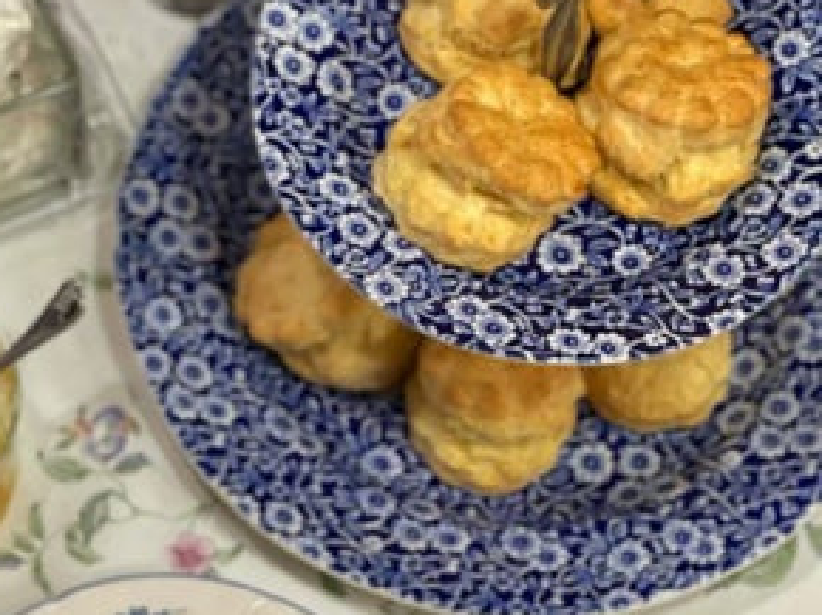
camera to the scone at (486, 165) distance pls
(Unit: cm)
97.5 centimetres.
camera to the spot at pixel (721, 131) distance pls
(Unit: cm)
97.7 centimetres.
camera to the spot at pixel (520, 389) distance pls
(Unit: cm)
103.9 centimetres.
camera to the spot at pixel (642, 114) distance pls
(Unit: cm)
98.2 centimetres.
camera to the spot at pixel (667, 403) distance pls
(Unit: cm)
106.6 centimetres.
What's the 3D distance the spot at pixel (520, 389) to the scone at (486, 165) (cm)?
9.8 centimetres.
